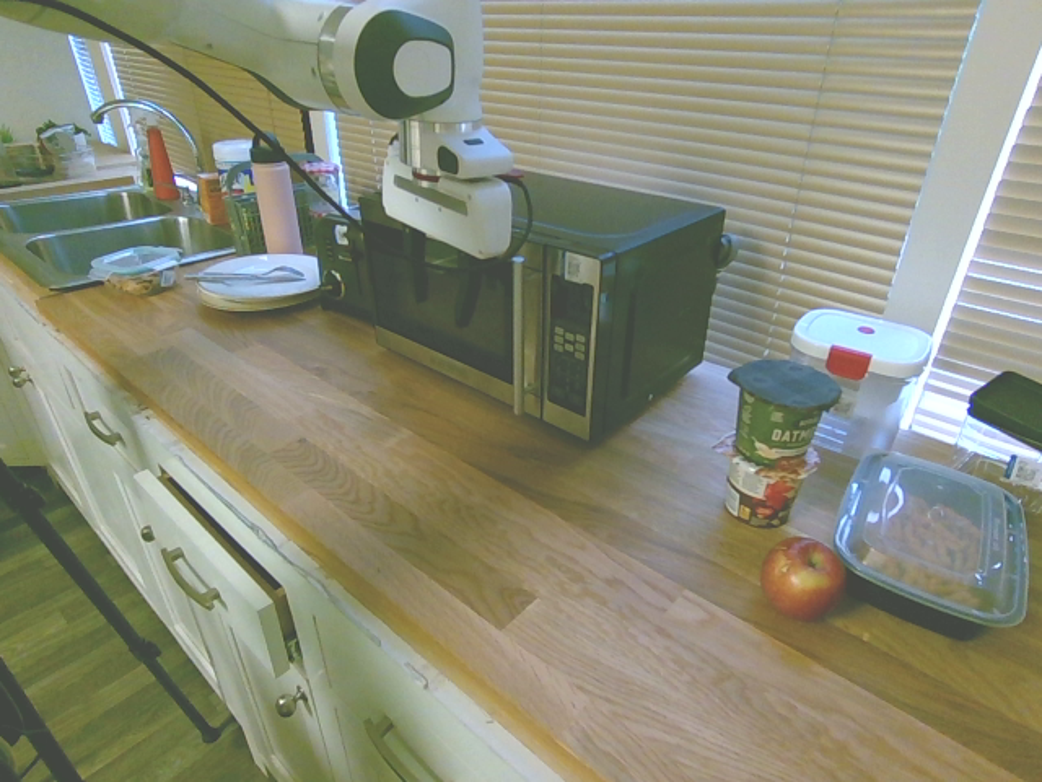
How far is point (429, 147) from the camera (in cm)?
63.2
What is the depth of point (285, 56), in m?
0.570
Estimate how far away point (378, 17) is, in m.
0.520
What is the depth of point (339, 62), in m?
0.535
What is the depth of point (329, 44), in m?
0.535
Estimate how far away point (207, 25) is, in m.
0.514
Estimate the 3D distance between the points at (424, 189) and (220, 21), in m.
0.239
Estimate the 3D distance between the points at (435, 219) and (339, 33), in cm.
20.7
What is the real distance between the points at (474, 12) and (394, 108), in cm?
13.1
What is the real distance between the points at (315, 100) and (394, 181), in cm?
15.6
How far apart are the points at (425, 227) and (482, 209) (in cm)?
11.4
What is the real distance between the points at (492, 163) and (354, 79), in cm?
14.6
